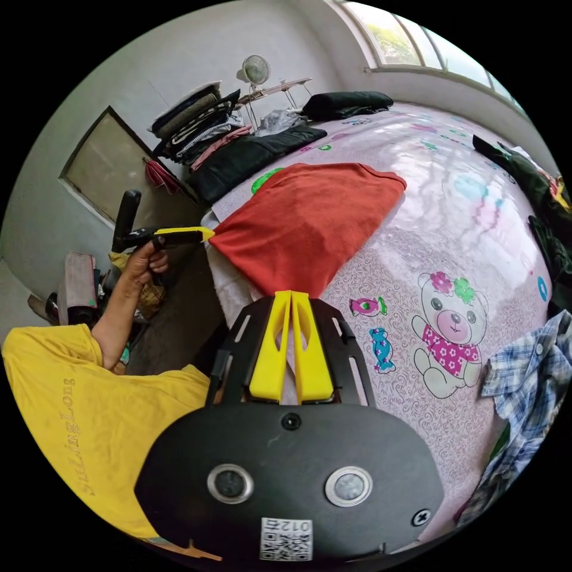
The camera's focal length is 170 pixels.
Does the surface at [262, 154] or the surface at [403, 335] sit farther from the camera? surface at [262, 154]
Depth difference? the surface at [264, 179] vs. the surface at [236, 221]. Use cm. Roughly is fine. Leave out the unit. 10
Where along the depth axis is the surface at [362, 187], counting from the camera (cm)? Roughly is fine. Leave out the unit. 25
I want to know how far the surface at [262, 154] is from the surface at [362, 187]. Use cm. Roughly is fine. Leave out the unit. 45
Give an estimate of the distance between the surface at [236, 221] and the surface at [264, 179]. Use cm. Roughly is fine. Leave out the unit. 21
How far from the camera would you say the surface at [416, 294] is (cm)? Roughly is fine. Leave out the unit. 17
